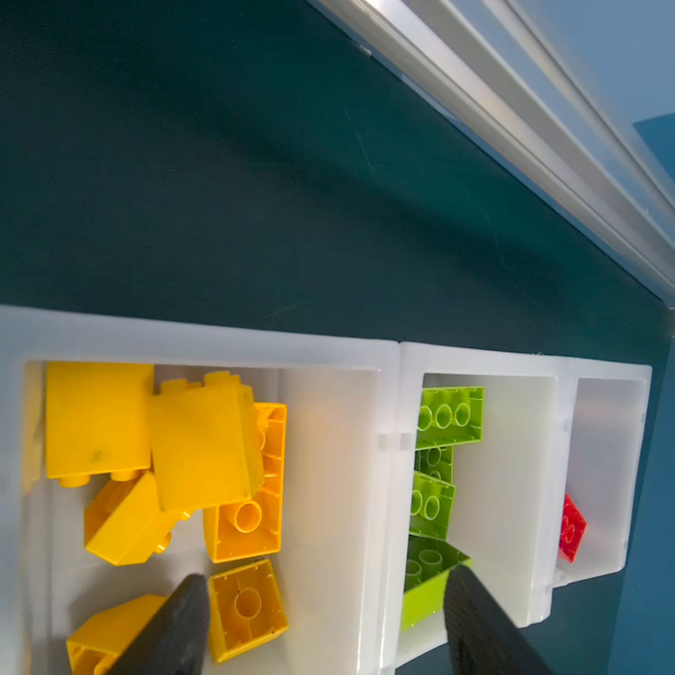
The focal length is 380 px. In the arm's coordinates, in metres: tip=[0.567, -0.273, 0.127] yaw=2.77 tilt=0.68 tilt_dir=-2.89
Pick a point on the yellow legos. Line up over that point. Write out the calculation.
Yellow legos: pixel (197, 444)
Going straight down, the gripper lands at: (245, 485)
Error right in the image ~ -0.014 m
Error up in the image ~ 0.015 m
Image right, in the arm's axes = (cos(yaw), sin(yaw)) = (cos(2.77), sin(2.77)) = (-0.932, 0.363)
Image up, in the arm's axes = (-sin(yaw), cos(yaw)) = (-0.363, -0.932)
Move = error right * image right + error up * image up = -0.014 * (-0.932, 0.363) + 0.015 * (-0.363, -0.932) = (0.008, -0.019) m
New position = tip + move = (0.567, -0.273) + (0.008, -0.019) = (0.575, -0.292) m
Length of the move = sqrt(0.008**2 + (-0.019)**2) = 0.021 m
Already lined up (within 0.02 m)? 0.021 >= 0.02, so no
